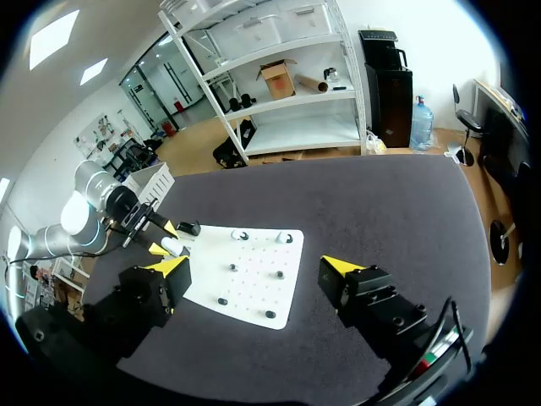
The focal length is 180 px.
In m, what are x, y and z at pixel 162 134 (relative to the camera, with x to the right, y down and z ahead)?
(-2.653, -1.726, 4.158)

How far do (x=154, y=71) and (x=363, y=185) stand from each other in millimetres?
4607

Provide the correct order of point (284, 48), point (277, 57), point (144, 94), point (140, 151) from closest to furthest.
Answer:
point (284, 48) < point (277, 57) < point (140, 151) < point (144, 94)

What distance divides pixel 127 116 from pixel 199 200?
4824 millimetres

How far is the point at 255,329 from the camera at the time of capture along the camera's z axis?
20.6cm

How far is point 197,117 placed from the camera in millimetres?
3696

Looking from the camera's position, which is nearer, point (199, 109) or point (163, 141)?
point (199, 109)

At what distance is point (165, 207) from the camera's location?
1.646 ft

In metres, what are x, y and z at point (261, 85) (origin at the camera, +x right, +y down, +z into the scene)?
(0.017, -1.082, 1.499)

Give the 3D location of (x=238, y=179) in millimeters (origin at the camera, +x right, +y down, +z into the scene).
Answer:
(-53, -44, 446)

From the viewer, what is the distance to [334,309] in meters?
0.188

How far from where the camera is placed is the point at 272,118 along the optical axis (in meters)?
1.833

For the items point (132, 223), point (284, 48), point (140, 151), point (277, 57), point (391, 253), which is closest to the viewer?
point (391, 253)

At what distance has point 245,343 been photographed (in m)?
0.194

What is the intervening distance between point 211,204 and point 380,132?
150.9 cm

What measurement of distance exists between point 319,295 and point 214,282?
0.174 metres

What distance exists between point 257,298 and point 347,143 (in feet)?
4.543

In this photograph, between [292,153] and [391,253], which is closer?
[391,253]

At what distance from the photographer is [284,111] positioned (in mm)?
1716

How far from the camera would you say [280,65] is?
0.989 meters

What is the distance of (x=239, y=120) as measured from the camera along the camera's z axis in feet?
6.907

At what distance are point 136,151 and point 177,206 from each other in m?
2.729

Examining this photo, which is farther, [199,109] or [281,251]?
[199,109]
